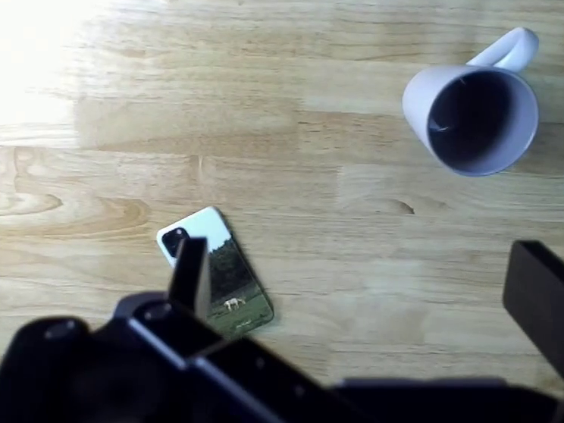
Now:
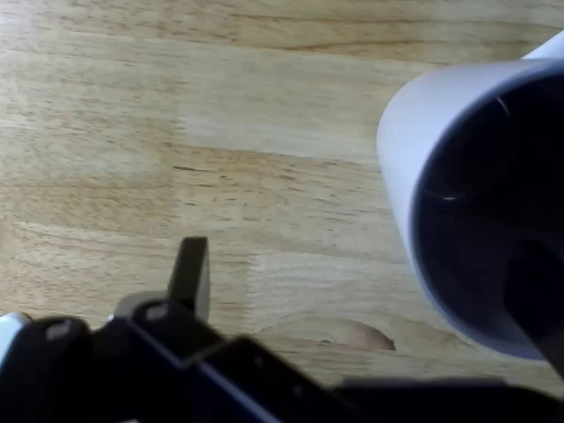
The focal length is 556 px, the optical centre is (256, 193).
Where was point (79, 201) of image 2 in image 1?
[247, 143]
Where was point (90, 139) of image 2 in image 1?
[255, 110]
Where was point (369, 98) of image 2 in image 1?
[398, 82]
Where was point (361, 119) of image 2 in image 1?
[394, 93]
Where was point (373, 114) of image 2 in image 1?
[400, 90]
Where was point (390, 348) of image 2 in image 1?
[411, 212]
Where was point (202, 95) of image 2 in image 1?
[314, 84]
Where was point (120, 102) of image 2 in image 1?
[271, 90]
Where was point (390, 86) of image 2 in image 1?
[408, 75]
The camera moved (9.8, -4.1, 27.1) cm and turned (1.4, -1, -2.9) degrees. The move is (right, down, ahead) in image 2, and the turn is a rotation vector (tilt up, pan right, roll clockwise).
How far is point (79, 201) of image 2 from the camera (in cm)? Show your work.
Match in image 1: (247, 143)
Lens distortion: small
Corrected for the turn = (247, 143) rotated by (-1.4, 1, 2.9) degrees = (259, 157)
Parallax in x = 259 - 79 = 180 px
Pixels from centre = 259 - 256 = 3 px
Depth = (focal length * move right - pixels from centre * move ahead) / parallax = (556 * 9.8 - 3 * 27.1) / 180 = (5448.8 - 81.3) / 180 = 5367.5 / 180 = 29.8 cm
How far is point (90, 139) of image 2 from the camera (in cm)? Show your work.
Match in image 1: (255, 110)
Lens distortion: small
Corrected for the turn = (255, 110) rotated by (-1.4, 1, 2.9) degrees = (269, 124)
Parallax in x = 269 - 90 = 179 px
Pixels from centre = 269 - 256 = 13 px
Depth = (focal length * move right - pixels from centre * move ahead) / parallax = (556 * 9.8 - 13 * 27.1) / 179 = (5448.8 - 352.3) / 179 = 5096.5 / 179 = 28.5 cm
